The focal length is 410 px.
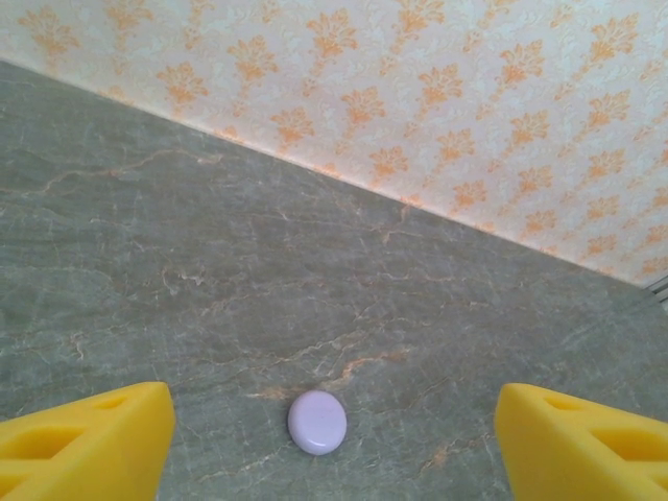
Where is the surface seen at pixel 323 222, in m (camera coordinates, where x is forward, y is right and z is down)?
(0.501, -0.007, -0.035)

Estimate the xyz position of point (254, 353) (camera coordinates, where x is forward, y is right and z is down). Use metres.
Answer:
(0.360, -0.066, 0.089)

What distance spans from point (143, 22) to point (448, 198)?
459mm

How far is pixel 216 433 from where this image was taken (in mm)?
309

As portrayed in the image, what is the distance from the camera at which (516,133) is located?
545 millimetres

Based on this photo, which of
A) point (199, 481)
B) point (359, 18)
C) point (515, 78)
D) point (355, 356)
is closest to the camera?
point (199, 481)

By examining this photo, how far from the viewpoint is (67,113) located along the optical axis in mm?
438

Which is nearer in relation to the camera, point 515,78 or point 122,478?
point 122,478

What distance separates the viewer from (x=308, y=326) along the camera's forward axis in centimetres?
40.1

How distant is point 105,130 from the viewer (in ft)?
1.46

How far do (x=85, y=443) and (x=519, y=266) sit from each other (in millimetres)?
649

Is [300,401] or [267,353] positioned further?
[267,353]

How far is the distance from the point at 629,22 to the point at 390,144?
0.945ft

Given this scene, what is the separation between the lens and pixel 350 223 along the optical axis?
520 mm

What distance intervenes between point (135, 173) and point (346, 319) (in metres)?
0.27

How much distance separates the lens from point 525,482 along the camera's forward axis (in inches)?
3.22

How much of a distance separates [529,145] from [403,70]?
214mm

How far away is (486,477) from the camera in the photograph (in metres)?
0.38

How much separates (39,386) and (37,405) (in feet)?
0.04

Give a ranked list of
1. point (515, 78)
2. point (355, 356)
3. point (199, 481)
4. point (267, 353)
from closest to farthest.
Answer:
point (199, 481), point (267, 353), point (355, 356), point (515, 78)

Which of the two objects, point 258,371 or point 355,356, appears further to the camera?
point 355,356

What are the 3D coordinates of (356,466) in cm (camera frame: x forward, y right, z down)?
(33.7, 2.3, 17.7)

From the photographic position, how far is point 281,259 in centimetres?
43.8
